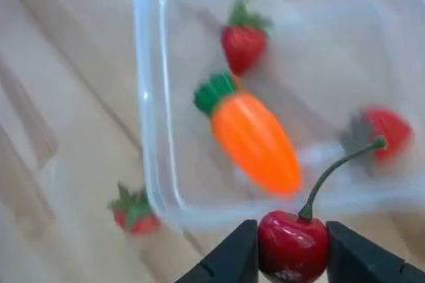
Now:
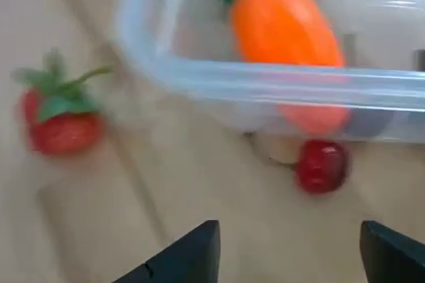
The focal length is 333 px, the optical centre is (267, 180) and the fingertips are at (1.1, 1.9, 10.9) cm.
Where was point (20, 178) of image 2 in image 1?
[127, 248]
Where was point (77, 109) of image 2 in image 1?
[144, 209]
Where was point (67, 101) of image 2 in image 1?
[137, 209]
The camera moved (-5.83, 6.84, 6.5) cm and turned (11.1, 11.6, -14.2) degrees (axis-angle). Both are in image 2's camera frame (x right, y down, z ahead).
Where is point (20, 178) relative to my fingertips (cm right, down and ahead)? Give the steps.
Same point in image 1: (127, 248)
Lens distortion: small
Without the rotation = (127, 248) rotated by (-11.1, -11.6, 14.2) degrees = (4, 278)
Shift in y = 278 - 178 = 100 px
Pixels from centre = 278 - 180 = 98 px
Depth = (focal length × move down - pixels from centre × move ahead) / shift = (333 × 6.84 - 98 × 6.5) / 100 = (2277.72 - 637) / 100 = 1640.72 / 100 = 16.4 cm
Right of the camera = (x - centre x) × depth / focal length = (20 - 267) × 16.4 / 333 = -12.2 cm
Down from the camera = (y - centre y) × depth / focal length = (178 - 180) × 16.4 / 333 = -0.1 cm
Offset = (right, down, depth) - fingertips = (-12.2, -0.1, 16.4) - (1.1, 1.9, 10.9) = (-13.3, -2.0, 5.5) cm
Would closing now pinch that exact spot? no
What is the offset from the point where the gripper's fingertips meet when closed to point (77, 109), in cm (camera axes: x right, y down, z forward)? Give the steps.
Same point in image 1: (144, 209)
Lens distortion: small
Without the rotation = (144, 209) rotated by (-11.1, -11.6, 14.2) degrees = (43, 237)
Shift in y = 237 - 109 = 128 px
Pixels from centre = 237 - 180 = 57 px
Depth = (focal length × move down - pixels from centre × move ahead) / shift = (333 × 6.84 - 57 × 6.5) / 128 = (2277.72 - 370.5) / 128 = 1907.22 / 128 = 14.9 cm
Right of the camera = (x - centre x) × depth / focal length = (77 - 267) × 14.9 / 333 = -8.5 cm
Down from the camera = (y - centre y) × depth / focal length = (109 - 180) × 14.9 / 333 = -3.2 cm
Offset = (right, down, depth) - fingertips = (-8.5, -3.2, 14.9) - (1.1, 1.9, 10.9) = (-9.6, -5.1, 4.0) cm
Would closing now pinch that exact spot? no
